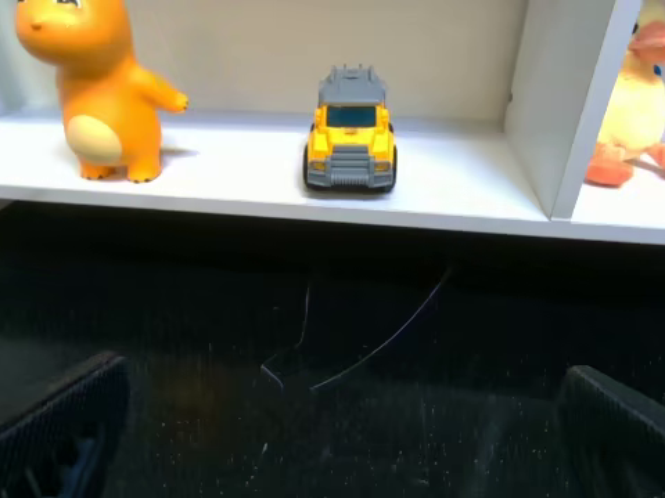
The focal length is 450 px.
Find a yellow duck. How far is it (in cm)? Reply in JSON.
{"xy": [642, 101], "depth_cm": 31.6}
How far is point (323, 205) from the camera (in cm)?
29.7
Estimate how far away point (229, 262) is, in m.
0.403
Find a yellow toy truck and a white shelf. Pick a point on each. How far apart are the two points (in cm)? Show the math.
Yellow toy truck: at (351, 132), depth ≈ 28.3 cm
White shelf: at (233, 194), depth ≈ 31.3 cm
Offset across the image ≈ 8.8 cm
Depth offset = 31.3 − 28.3 = 3.0 cm
Distance = √(offset across the image² + depth offset²) = √(8.8² + 3.0²) = 9.3 cm
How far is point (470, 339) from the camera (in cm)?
31.8
